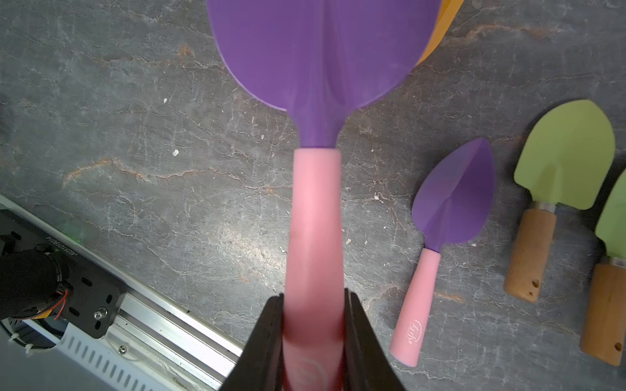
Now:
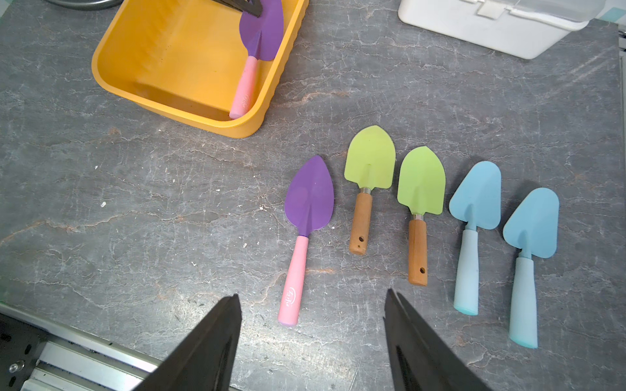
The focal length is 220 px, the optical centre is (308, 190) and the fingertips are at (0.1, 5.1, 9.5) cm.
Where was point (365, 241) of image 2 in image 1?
[540, 287]
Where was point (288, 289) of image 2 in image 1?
[412, 322]
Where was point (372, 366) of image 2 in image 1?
out of view
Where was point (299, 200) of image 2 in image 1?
[437, 199]
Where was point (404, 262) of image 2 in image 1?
[567, 313]
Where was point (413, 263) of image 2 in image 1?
[602, 332]
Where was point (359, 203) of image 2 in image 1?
[534, 225]
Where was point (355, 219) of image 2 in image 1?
[524, 248]
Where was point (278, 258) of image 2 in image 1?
[389, 267]
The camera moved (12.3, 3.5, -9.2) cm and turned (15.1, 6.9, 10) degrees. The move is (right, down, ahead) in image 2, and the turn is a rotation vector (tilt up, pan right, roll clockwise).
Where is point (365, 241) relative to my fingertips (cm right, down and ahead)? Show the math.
In image 1: (540, 287)
Lens distortion: small
Without the rotation = (540, 287) rotated by (-15.1, -6.9, -10) degrees = (533, 306)
Parallax in x = 533 − 365 = 168 px
Pixels from centre = 533 − 308 = 225 px
Depth = (focal length × move right − pixels from centre × move ahead) / parallax = (220 × 12.3 − 225 × (-9.2)) / 168 = (2706 − (-2070)) / 168 = 4776 / 168 = 28.4 cm
Right of the camera ≈ 7.4 cm
Down from the camera ≈ 6.2 cm
From the fingertips = (right, down, depth) − fingertips = (7.4, 6.2, 28.4) − (0.1, 5.1, 9.5) = (7.3, 1.1, 18.9) cm
Between the fingers? no
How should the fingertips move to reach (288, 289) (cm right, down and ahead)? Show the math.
In image 1: (412, 322)
Lens distortion: small
Without the rotation = (412, 322) rotated by (-15.1, -6.9, -10) degrees = (428, 382)
Parallax in x = 428 − 288 = 140 px
Pixels from centre = 428 − 308 = 120 px
Depth = (focal length × move right − pixels from centre × move ahead) / parallax = (220 × 12.3 − 120 × (-9.2)) / 140 = (2706 − (-1104)) / 140 = 3810 / 140 = 27.2 cm
Right of the camera ≈ -2.4 cm
Down from the camera ≈ 11.5 cm
From the fingertips = (right, down, depth) − fingertips = (-2.4, 11.5, 27.2) − (0.1, 5.1, 9.5) = (-2.5, 6.4, 17.7) cm
Between the fingers? no
